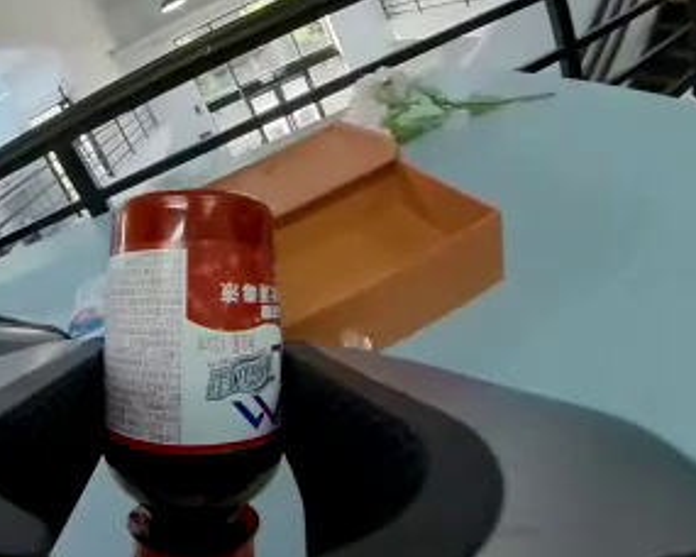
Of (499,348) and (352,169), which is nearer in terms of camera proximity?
(499,348)

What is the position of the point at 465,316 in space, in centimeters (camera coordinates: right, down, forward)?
(7.7, 2.6, 26.4)

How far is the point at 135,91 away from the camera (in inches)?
24.66

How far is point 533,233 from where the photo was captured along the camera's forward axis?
0.30 m

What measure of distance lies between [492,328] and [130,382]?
224mm

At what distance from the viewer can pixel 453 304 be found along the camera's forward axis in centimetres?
26.4

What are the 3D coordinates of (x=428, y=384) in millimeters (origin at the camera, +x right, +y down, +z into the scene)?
(16, 20, 77)

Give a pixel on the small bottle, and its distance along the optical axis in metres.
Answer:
(191,357), 0.078 metres

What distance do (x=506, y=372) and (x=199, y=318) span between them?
19.7 cm

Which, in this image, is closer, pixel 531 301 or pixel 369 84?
pixel 531 301

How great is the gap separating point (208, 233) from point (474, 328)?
212mm

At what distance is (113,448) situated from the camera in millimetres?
77

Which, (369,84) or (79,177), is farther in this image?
(79,177)

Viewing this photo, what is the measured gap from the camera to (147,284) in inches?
2.96

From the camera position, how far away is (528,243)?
0.30 m

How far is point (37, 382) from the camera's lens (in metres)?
0.06

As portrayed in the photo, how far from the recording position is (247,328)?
0.285 ft

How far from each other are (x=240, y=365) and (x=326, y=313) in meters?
0.14
